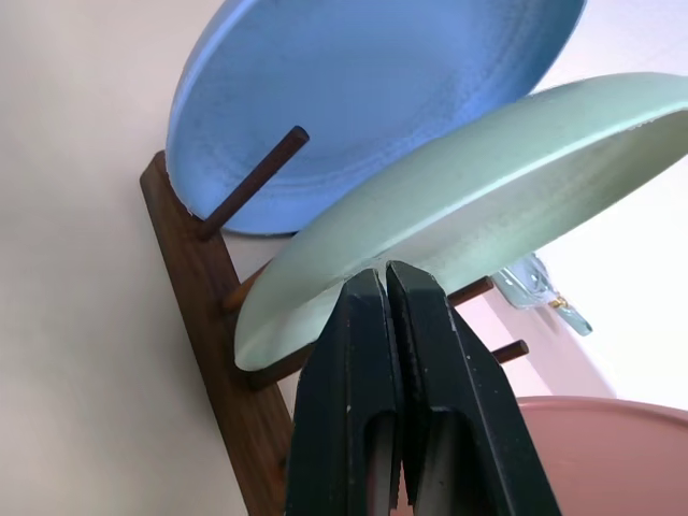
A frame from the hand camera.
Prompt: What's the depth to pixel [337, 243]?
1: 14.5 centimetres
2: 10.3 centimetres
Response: 2

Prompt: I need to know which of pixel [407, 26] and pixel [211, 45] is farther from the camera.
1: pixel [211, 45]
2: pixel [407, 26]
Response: 2

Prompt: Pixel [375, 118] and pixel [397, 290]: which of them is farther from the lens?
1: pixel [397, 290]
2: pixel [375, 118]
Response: 2

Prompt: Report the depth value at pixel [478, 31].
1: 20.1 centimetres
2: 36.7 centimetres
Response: 1

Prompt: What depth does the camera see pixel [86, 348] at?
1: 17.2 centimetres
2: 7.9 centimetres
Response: 1

